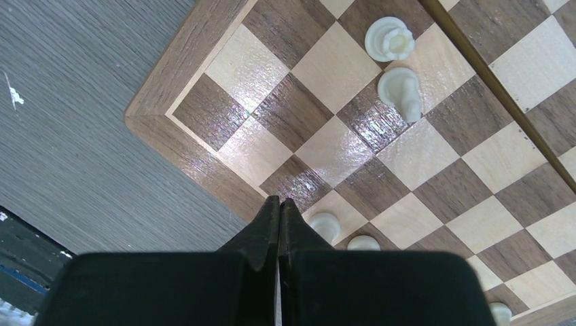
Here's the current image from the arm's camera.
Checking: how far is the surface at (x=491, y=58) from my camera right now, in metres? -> Looks like 0.128 metres.
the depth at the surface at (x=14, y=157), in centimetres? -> 21.1 centimetres from the camera.
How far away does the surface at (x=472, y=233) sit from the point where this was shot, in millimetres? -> The depth is 168 millimetres.
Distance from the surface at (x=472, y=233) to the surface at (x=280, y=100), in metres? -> Around 0.134 metres.
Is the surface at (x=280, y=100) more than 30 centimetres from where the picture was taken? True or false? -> false
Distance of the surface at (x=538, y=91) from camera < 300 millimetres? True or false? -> true
